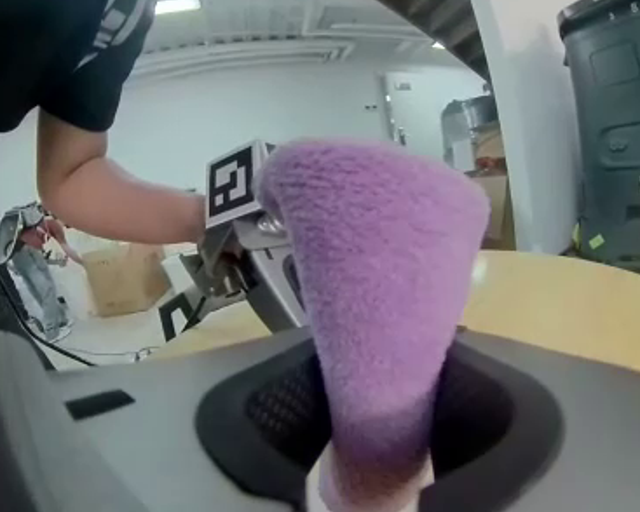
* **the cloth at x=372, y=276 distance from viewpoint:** 0.07 meters
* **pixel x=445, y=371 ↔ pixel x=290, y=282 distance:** 0.17 meters
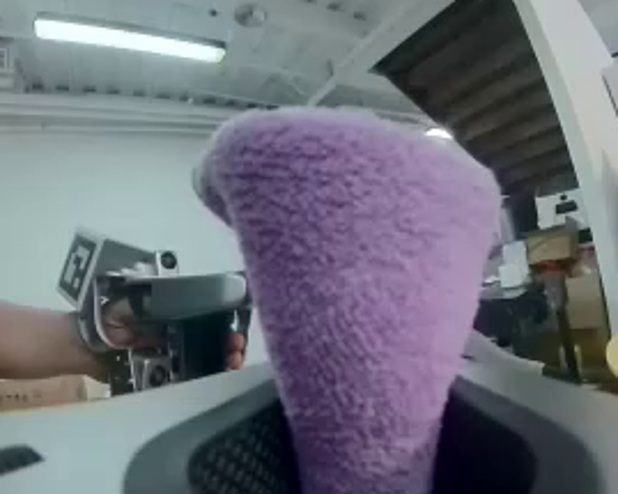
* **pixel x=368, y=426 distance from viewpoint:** 0.08 meters
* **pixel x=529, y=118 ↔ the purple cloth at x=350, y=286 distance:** 3.27 meters
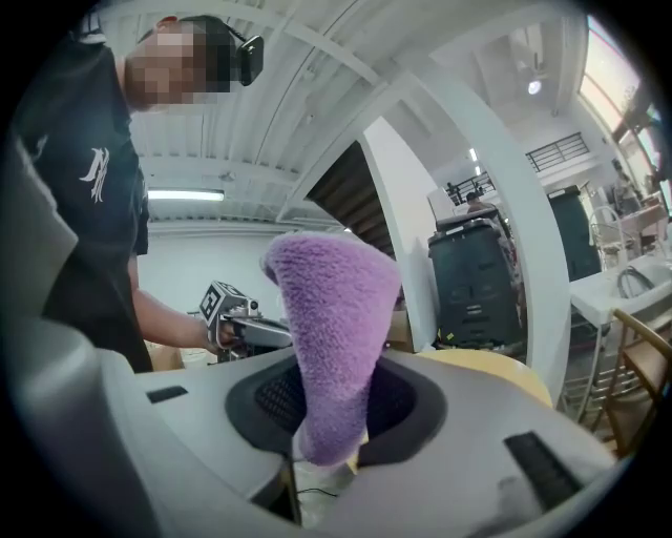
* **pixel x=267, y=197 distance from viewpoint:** 2.49 meters
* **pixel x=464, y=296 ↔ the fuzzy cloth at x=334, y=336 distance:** 1.27 meters
